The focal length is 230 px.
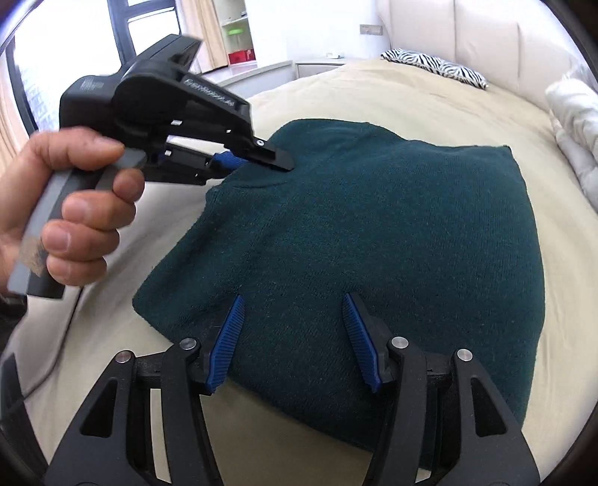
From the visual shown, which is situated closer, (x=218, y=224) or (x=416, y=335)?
(x=416, y=335)

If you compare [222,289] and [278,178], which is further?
[278,178]

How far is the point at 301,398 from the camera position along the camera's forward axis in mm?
85

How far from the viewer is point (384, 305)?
4.03 inches

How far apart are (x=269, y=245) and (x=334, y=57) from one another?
5.622 feet

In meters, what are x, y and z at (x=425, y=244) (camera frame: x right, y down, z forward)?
(0.069, 0.001, 0.107)

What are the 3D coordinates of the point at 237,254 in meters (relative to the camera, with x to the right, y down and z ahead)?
(-0.031, 0.007, 0.129)

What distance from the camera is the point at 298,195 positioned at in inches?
5.69

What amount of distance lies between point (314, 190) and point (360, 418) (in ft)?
0.42

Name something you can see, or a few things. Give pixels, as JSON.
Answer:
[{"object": "bed", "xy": [411, 97]}, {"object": "headboard", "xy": [478, 33]}, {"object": "white duvet", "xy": [572, 126]}, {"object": "zebra pillow", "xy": [437, 65]}]

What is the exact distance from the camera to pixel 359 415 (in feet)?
0.24

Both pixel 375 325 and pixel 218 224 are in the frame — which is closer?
pixel 375 325

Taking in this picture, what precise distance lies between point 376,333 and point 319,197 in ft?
0.29

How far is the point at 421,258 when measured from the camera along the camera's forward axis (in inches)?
4.13

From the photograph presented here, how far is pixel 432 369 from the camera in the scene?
0.06m

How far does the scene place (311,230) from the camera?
130mm

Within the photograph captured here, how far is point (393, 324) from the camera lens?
97 millimetres

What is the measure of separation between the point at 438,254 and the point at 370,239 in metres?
0.04
